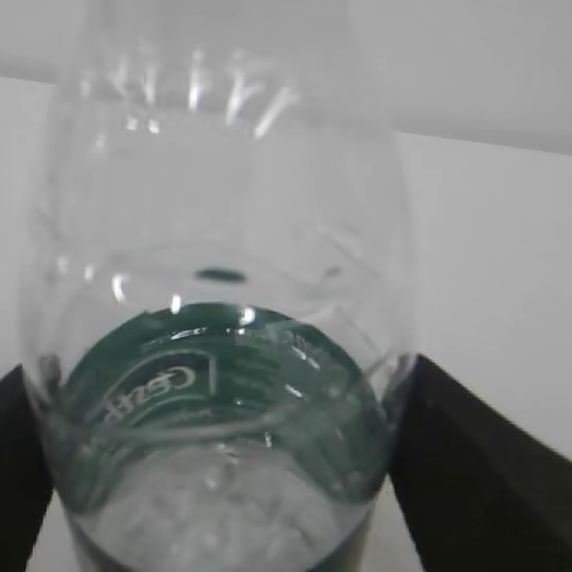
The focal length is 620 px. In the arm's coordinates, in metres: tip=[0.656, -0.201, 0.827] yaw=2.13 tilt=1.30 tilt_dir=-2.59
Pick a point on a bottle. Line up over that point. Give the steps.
Bottle: pixel (217, 288)
Spot straight below the gripper: (212, 556)
Gap right in the picture ≈ 0.004 m
Gap up in the picture ≈ 0.120 m
Picture right, in the arm's axes = (cos(yaw), sin(yaw)) = (cos(2.13), sin(2.13)) = (-0.531, 0.848)
Picture up, in the arm's axes = (-sin(yaw), cos(yaw)) = (-0.848, -0.531)
Move = gap right · picture right + gap up · picture up = 0.004 · (-0.531, 0.848) + 0.120 · (-0.848, -0.531) = (-0.104, -0.060) m
New position = tip + move = (0.656, -0.201) + (-0.104, -0.060) = (0.552, -0.261) m
Length of the move = √((-0.104)² + (-0.060)²) = 0.120 m
Already lined up (within 0.02 m)? 0.120 ≥ 0.02, so no
